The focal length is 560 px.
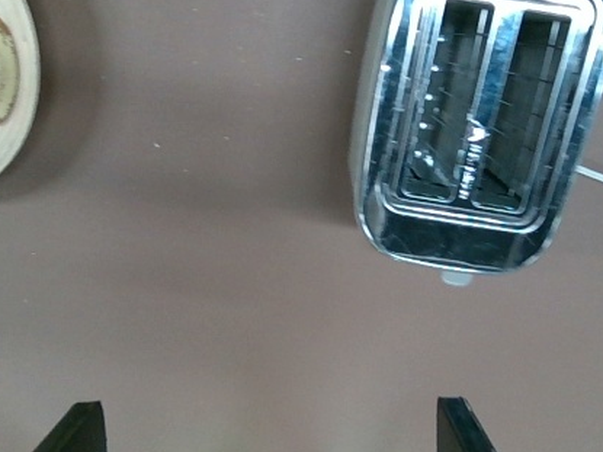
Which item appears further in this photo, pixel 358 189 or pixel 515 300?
pixel 515 300

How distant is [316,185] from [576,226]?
282 millimetres

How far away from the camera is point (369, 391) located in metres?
0.675

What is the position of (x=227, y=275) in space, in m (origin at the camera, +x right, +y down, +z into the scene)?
(-0.082, 0.054, 0.630)

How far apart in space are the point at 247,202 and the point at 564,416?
1.500 ft

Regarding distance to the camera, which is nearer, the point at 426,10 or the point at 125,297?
the point at 426,10

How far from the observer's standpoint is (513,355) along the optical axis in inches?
25.65

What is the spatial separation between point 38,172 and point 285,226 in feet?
0.886

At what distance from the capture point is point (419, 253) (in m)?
0.420

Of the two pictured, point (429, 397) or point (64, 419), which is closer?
point (64, 419)

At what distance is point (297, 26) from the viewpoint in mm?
540

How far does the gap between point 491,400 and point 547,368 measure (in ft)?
0.245

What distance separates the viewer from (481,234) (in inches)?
16.25

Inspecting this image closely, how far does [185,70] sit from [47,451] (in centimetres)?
48.3

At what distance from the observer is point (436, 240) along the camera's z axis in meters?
0.415

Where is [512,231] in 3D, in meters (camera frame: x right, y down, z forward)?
(0.156, 0.004, 0.413)

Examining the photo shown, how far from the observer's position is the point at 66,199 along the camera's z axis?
0.609 meters

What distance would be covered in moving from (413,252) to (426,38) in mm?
153

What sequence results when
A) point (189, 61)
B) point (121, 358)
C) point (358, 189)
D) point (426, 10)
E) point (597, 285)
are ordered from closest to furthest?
point (426, 10) < point (358, 189) < point (189, 61) < point (597, 285) < point (121, 358)

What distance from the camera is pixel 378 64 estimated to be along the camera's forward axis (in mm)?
380

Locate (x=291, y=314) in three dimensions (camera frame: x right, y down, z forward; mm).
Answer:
(-11, 100, 644)

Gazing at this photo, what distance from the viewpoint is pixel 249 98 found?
22.23 inches

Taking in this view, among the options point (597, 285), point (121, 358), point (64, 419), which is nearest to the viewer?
point (64, 419)
